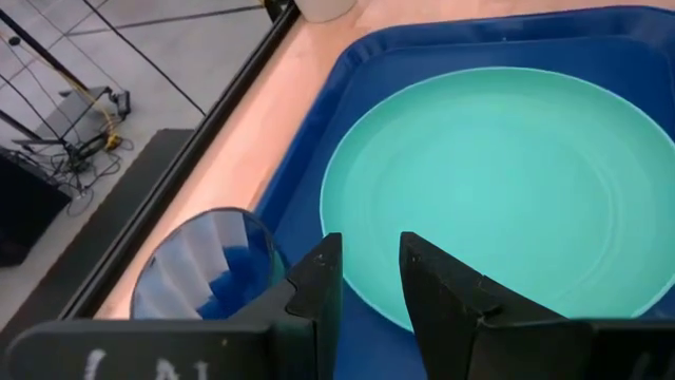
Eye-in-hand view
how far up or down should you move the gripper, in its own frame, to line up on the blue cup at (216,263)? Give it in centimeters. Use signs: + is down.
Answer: 6.9
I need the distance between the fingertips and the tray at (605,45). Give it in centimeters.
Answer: 38.0
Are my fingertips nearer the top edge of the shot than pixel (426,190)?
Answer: no
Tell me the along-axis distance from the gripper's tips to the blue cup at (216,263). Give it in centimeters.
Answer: 10.7
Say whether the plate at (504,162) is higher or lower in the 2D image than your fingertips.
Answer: higher
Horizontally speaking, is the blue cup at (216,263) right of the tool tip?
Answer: no
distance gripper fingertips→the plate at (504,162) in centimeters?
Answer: 23.2
